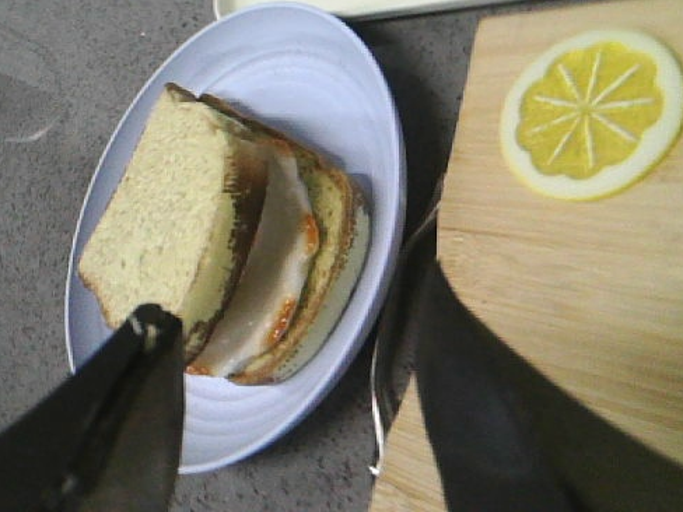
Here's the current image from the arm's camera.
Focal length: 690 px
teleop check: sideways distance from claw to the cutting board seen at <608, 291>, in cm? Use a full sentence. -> The left/right displacement of the cutting board seen at <608, 291> relative to the tool tip is 9.5 cm right.
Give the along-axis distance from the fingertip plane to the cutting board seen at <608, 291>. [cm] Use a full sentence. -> Looking down the gripper's axis, the fingertips are behind the cutting board seen at <608, 291> by 8.6 cm.
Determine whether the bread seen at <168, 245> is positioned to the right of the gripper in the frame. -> No
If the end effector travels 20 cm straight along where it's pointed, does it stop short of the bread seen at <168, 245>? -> No
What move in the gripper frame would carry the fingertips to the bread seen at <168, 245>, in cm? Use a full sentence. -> In the end effector's own frame, reaching the bread seen at <168, 245> takes a move of 5.1 cm left, 6.3 cm down and 15.8 cm forward.
